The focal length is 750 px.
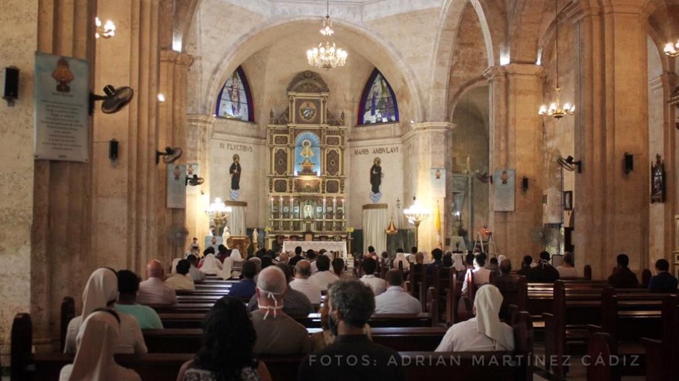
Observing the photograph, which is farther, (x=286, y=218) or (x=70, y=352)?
(x=286, y=218)

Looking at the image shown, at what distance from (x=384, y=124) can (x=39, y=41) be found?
25.9 m

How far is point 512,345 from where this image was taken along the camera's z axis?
527 centimetres

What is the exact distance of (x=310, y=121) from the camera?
3303cm

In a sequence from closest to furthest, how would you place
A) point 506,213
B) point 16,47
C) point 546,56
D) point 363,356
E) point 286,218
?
point 363,356, point 16,47, point 506,213, point 546,56, point 286,218

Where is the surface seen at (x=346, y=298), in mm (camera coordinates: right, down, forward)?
(33, 510, 3574)

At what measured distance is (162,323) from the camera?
22.3 ft

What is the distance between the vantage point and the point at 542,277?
501 inches

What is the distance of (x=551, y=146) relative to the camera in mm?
26123

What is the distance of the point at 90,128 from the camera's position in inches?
314

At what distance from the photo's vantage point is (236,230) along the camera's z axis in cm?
3140

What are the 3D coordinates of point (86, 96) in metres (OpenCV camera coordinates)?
(-2.60, -0.96, 7.73)

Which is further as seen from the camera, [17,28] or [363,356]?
[17,28]

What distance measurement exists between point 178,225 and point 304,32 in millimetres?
15583

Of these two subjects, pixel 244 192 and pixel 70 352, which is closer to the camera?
pixel 70 352

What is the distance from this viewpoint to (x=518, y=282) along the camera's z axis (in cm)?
902

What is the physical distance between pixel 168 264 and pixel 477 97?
19.3 metres

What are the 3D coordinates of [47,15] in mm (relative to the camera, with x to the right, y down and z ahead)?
(-2866, -1716, 7370)

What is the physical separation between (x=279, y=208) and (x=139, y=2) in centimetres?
1998

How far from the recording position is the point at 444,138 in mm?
27847

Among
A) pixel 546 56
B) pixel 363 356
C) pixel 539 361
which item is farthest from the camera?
pixel 546 56

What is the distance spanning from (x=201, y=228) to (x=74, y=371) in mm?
23578

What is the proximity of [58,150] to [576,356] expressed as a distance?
6.20 meters
